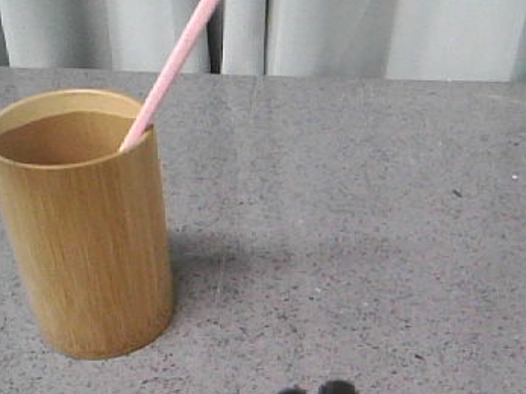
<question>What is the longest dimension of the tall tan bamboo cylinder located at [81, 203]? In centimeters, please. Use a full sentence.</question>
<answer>The true length of the tall tan bamboo cylinder located at [81, 203], not its pixel size, is 14.7 cm.</answer>
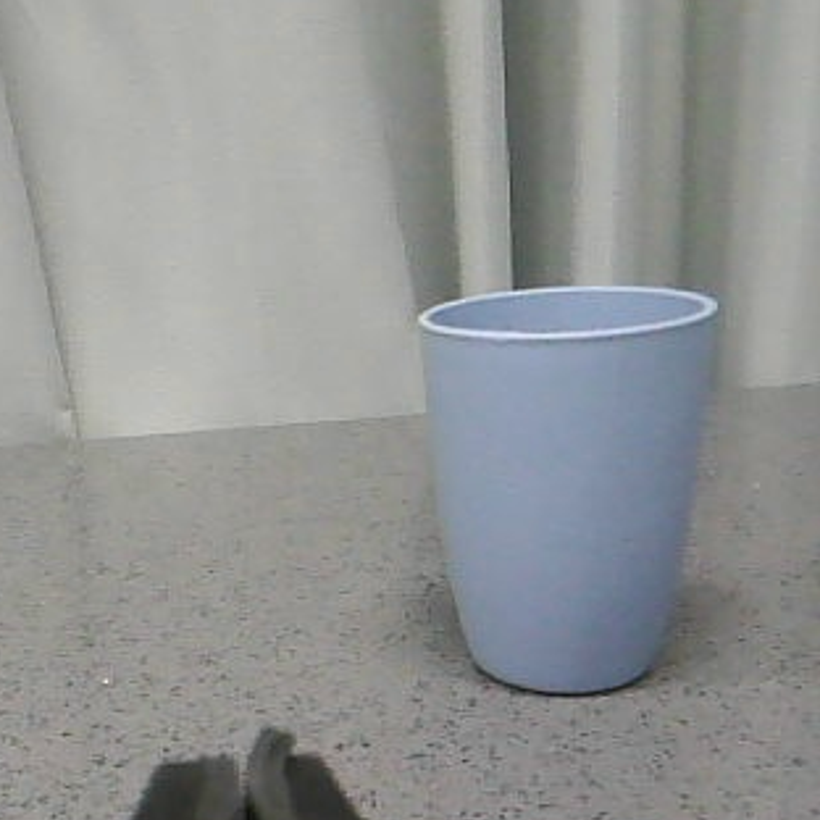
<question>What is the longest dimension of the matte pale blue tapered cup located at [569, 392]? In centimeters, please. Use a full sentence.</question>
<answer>The true length of the matte pale blue tapered cup located at [569, 392], not its pixel size, is 12.1 cm.</answer>
